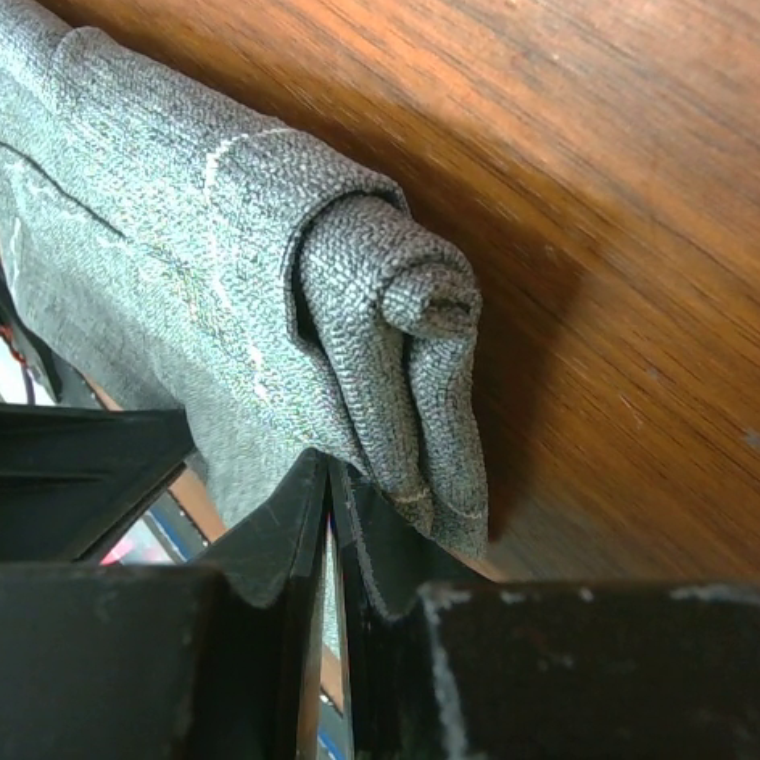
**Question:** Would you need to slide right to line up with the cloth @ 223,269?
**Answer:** no

